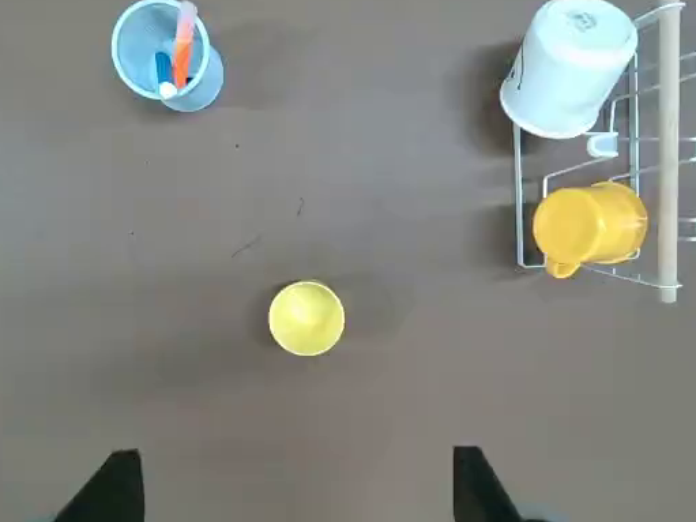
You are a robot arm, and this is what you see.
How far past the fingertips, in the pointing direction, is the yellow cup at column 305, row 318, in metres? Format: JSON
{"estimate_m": 0.436}
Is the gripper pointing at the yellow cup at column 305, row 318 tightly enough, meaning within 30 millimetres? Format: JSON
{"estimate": false}
